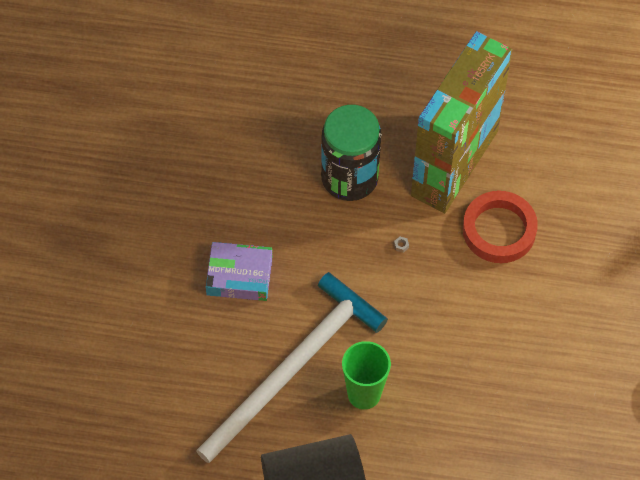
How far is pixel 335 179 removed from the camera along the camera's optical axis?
2725mm

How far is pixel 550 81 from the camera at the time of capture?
287.5 cm

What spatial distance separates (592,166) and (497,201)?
164 mm

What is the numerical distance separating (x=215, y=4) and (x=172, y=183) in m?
0.325

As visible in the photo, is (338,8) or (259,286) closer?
(259,286)

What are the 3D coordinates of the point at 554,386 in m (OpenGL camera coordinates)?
(0.330, -0.206, -2.643)

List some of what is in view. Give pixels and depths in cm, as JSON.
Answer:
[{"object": "hammer", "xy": [296, 360], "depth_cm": 263.1}]

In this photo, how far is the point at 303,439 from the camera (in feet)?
8.542

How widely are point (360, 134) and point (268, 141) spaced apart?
212mm

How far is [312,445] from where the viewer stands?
190.0cm

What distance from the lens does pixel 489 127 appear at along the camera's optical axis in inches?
108.49

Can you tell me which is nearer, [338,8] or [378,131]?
[378,131]

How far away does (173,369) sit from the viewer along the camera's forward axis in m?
2.651

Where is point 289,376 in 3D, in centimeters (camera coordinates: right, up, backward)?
(-4.3, -19.1, -262.6)

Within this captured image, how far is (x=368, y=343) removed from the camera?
8.378 feet

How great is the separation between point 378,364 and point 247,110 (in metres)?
0.489

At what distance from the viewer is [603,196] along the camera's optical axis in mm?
2783
